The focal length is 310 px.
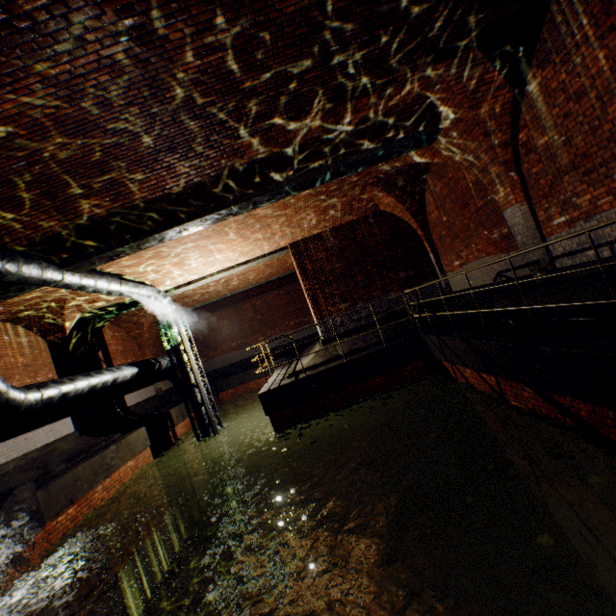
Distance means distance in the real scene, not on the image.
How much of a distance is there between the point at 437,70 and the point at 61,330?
13.2m

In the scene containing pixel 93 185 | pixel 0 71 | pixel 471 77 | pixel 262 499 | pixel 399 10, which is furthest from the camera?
pixel 262 499

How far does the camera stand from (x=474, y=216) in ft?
27.5

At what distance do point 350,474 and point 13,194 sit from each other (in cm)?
961

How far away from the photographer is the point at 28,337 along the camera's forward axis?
10367 mm

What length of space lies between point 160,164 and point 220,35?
238cm

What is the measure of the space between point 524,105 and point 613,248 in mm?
3060

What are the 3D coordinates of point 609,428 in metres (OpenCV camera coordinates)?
(3.57, 1.43, 3.64)

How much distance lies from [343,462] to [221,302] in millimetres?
14110

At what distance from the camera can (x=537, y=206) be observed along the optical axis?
6.27m

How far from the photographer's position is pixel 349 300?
447 inches

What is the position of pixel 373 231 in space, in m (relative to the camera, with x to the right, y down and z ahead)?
(2.45, -2.85, 11.45)

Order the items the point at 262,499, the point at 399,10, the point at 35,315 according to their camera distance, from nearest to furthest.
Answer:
the point at 399,10 < the point at 35,315 < the point at 262,499

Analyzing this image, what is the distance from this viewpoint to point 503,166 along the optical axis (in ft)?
21.2

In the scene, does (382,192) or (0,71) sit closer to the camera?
(0,71)

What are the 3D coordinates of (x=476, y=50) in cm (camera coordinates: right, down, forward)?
(280, -427, 511)

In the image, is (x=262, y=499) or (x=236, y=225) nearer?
(x=236, y=225)

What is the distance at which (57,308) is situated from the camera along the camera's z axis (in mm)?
10031

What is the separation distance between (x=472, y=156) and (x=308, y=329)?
15667 mm

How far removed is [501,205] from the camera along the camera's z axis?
6.91 meters

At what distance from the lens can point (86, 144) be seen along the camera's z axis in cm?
427

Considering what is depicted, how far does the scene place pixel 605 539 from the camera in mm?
4398
